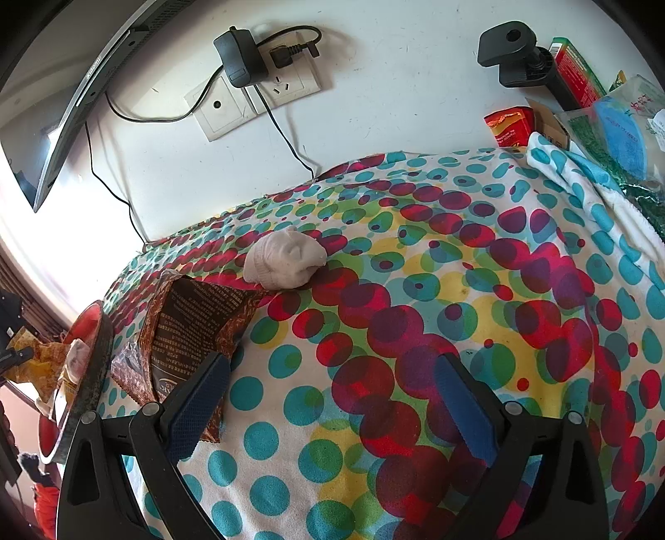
I'd like the distance from the camera to the point at (222, 212).
A) 1158 millimetres B) 669 millimetres C) 224 millimetres D) 387 millimetres
=> D
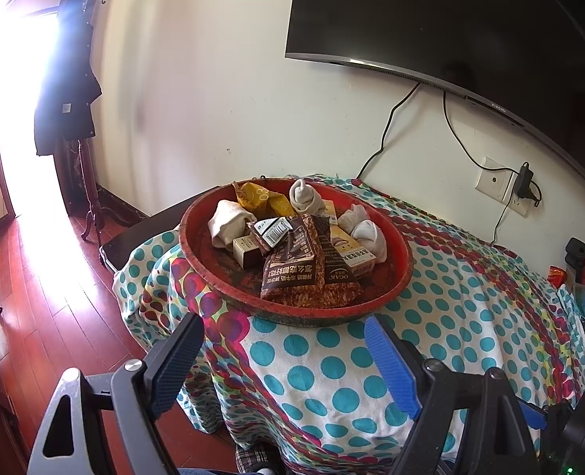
I'd like the distance from the camera to the point at (186, 73).
A) 1195 millimetres B) 708 millimetres
=> B
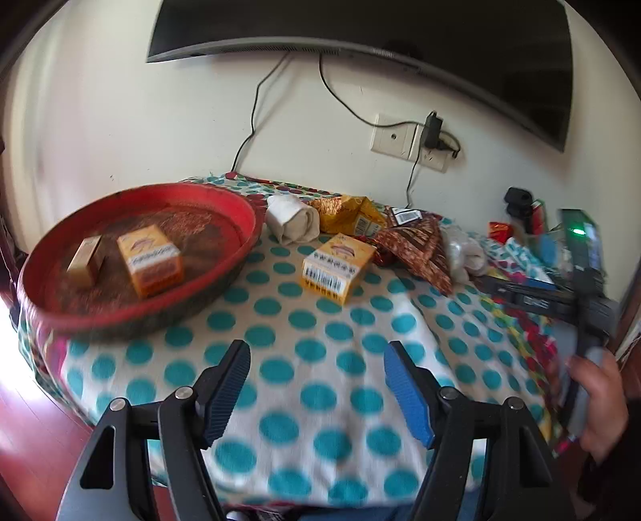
I'd like the distance from the camera to the point at (436, 313).
A) 246 millimetres B) 158 millimetres C) 383 millimetres D) 102 millimetres
=> A
